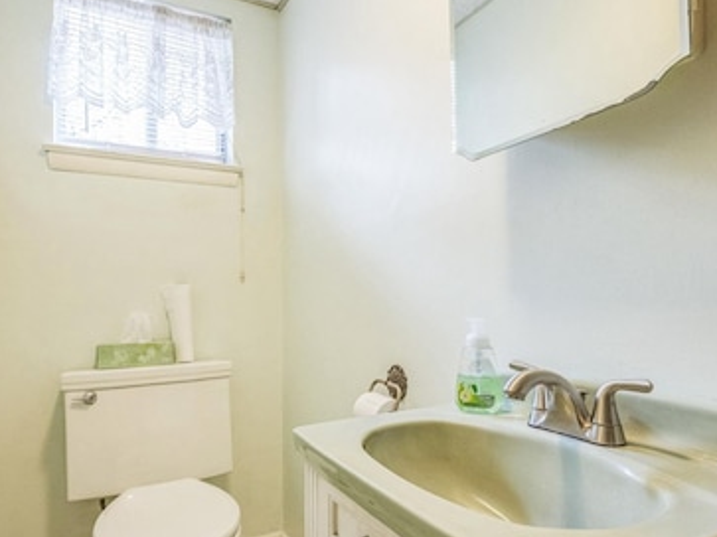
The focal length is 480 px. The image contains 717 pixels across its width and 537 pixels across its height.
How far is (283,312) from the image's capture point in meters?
2.04

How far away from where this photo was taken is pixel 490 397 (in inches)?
34.4

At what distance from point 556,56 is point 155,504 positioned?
1.50 meters

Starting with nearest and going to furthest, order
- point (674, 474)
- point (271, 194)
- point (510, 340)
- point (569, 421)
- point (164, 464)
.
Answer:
point (674, 474)
point (569, 421)
point (510, 340)
point (164, 464)
point (271, 194)

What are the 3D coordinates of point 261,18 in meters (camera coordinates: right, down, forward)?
(-0.42, -1.07, 2.13)

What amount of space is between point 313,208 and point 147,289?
0.70 m

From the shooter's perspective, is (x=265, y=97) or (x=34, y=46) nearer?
(x=34, y=46)

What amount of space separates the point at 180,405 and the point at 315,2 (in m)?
1.55

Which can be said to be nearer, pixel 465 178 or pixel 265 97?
pixel 465 178

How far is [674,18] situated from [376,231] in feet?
2.82

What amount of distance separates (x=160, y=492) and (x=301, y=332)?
0.73 meters

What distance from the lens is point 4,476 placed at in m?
1.59

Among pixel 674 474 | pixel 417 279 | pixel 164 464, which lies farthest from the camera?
pixel 164 464

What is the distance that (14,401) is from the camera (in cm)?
162

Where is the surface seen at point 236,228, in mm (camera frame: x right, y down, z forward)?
(-507, -160, 1985)

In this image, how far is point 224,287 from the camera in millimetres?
1941

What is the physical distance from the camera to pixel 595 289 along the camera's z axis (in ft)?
2.65

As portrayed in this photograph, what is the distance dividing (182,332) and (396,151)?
3.42 ft

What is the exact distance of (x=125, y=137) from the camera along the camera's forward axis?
6.13 ft

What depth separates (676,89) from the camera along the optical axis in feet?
2.33

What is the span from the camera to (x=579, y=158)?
841 millimetres

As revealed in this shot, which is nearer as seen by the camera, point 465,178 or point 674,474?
point 674,474

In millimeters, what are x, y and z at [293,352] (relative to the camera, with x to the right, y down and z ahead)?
(-268, 350, 1938)
